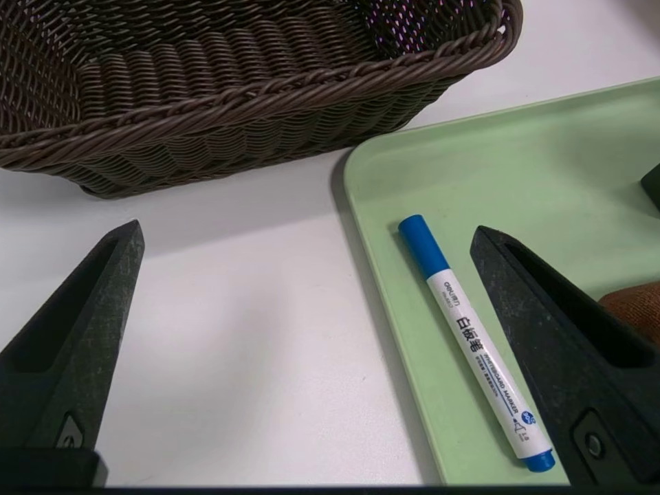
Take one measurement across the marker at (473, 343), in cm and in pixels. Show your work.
True size ~ 14.4 cm
Edges: (405, 220), (544, 470)
Apparent size = sqrt((544 - 405)**2 + (470 - 220)**2) = 286 px
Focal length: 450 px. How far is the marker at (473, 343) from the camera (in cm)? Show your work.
Depth = focal length * true size / apparent size = 450 * 14.4 / 286 = 22.7 cm
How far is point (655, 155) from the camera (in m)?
0.290
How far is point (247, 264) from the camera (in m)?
0.280
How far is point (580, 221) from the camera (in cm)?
27.4
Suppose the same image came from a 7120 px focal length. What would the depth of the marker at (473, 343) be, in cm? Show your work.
Depth = focal length * true size / apparent size = 7120 * 14.4 / 286 = 358.5 cm
